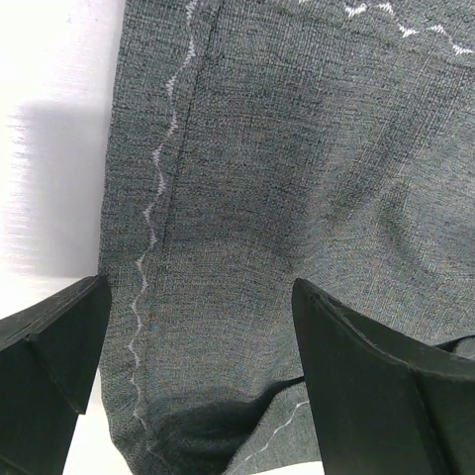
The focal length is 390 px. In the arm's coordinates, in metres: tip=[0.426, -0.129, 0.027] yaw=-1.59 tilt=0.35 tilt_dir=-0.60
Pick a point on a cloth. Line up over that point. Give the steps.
Cloth: at (332, 143)
Where the gripper would land: (194, 265)
Offset right in the image ≈ 0.050 m
Offset up in the image ≈ 0.049 m
Image right, in the arm's axes = (cos(yaw), sin(yaw)) = (cos(-1.59), sin(-1.59)) = (-0.019, -1.000)
Image up, in the arm's axes = (-sin(yaw), cos(yaw)) = (1.000, -0.019)
Move = offset right × image right + offset up × image up = 0.050 × (-0.019, -1.000) + 0.049 × (1.000, -0.019) = (0.048, -0.051) m
New position = tip + move = (0.426, -0.129) + (0.048, -0.051) = (0.474, -0.180) m
Length of the move = √(0.048² + (-0.051)²) = 0.070 m
Lined up to begin with (within 0.02 m)? 0.070 ≥ 0.02, so no
